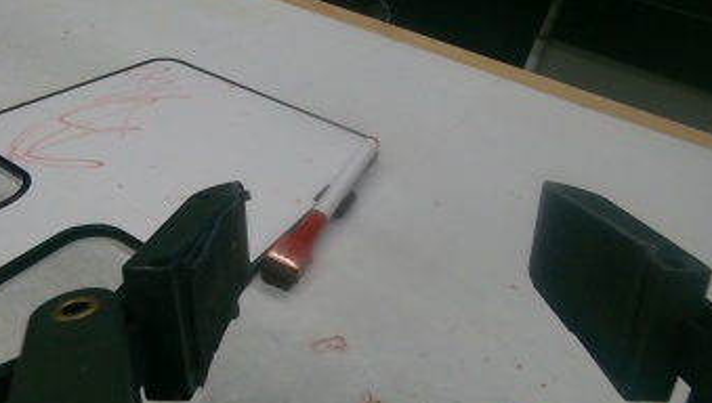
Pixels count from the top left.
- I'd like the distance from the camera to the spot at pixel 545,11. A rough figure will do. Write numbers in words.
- One hundred fifty centimetres
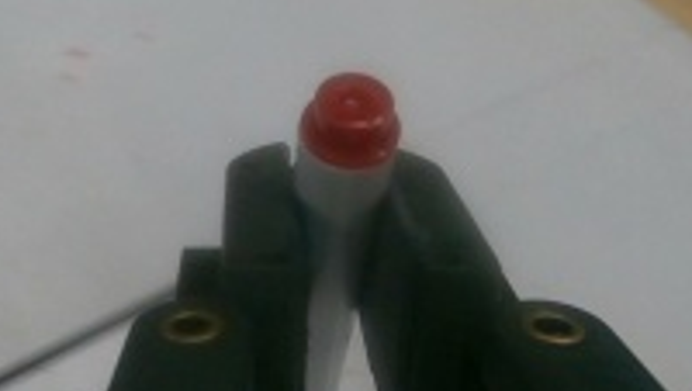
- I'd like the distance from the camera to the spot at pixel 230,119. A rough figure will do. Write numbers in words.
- Twenty-four centimetres
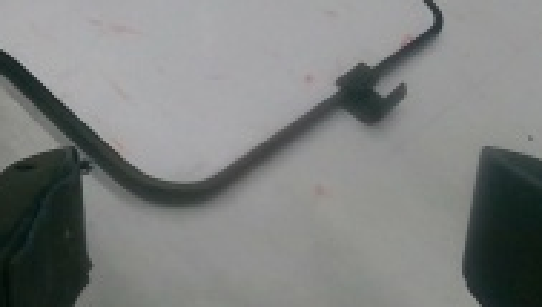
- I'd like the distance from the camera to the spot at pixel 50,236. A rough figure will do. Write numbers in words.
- Eight centimetres
